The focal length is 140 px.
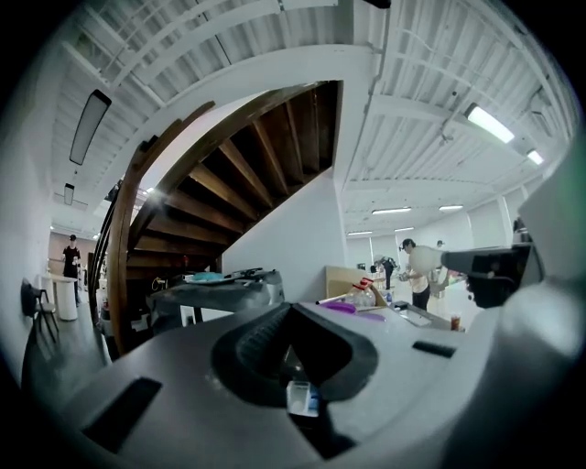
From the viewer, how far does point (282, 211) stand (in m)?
1.877

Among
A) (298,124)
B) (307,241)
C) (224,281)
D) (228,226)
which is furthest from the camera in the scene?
(307,241)

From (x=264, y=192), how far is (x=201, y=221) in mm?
736

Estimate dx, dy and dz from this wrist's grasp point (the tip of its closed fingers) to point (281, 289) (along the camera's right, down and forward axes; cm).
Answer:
(-10.4, 52.7, 129.5)

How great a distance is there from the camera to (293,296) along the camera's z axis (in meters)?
1.698

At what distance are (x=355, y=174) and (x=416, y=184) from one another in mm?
1522

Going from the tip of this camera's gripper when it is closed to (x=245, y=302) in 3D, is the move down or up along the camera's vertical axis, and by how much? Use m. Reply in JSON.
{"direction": "down", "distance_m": 0.249}

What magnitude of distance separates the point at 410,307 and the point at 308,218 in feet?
5.351

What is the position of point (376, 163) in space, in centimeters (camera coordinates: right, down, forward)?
(140.5, -117.3, 189.5)

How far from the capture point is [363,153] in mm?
1690

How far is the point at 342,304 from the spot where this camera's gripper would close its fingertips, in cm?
51.0

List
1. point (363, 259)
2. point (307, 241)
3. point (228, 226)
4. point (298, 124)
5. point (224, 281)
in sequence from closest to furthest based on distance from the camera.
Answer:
1. point (224, 281)
2. point (298, 124)
3. point (228, 226)
4. point (307, 241)
5. point (363, 259)

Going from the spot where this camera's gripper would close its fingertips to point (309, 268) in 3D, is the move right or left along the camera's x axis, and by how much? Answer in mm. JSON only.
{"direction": "right", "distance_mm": 240}

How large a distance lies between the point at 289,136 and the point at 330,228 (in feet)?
3.941

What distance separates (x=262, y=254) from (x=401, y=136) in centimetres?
247.3

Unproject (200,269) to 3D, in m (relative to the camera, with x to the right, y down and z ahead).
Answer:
(-1.301, 0.498, 1.751)

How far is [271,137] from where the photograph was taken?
103.4 cm

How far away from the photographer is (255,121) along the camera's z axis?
758 millimetres

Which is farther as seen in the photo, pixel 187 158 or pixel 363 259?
pixel 363 259

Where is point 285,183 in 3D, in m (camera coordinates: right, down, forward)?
(-0.067, -0.641, 1.653)

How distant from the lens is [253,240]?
6.160ft

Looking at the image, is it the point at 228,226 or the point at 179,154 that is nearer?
the point at 179,154

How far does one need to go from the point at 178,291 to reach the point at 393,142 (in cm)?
264.7

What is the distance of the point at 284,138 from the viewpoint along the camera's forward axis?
1058mm

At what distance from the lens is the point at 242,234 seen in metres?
1.830

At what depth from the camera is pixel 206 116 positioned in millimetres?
768

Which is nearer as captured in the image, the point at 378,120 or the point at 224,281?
the point at 224,281
